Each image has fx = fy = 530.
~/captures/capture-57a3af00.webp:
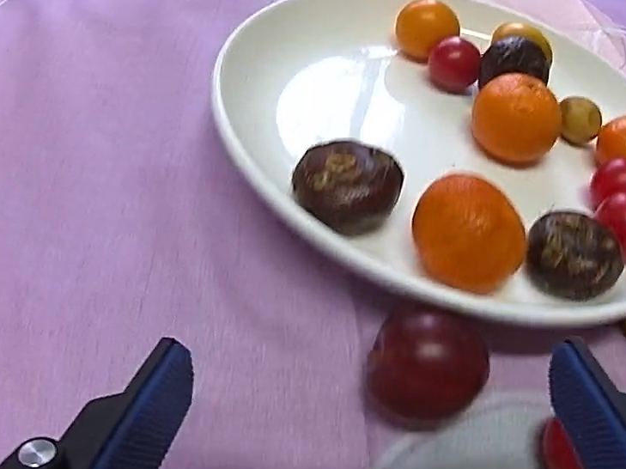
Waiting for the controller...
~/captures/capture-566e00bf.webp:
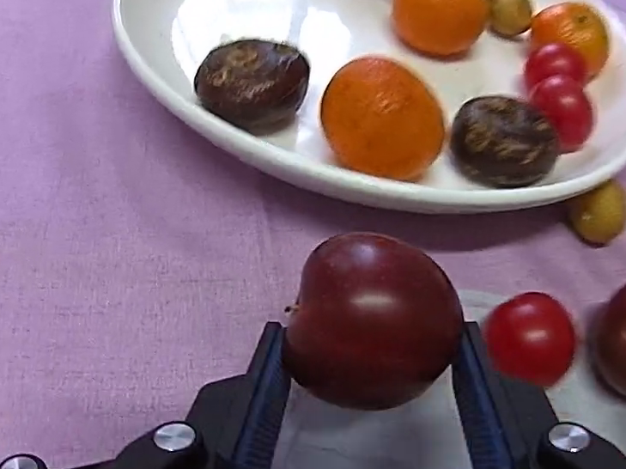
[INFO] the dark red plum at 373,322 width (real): 3.5 cm
